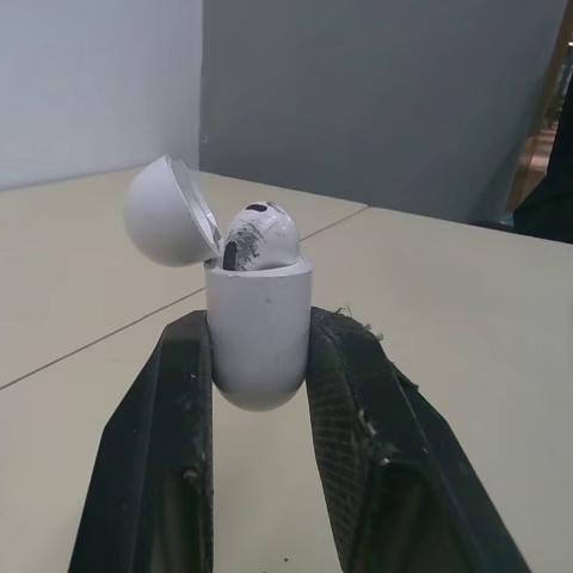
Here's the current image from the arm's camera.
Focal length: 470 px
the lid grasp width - 1.5 centimeters
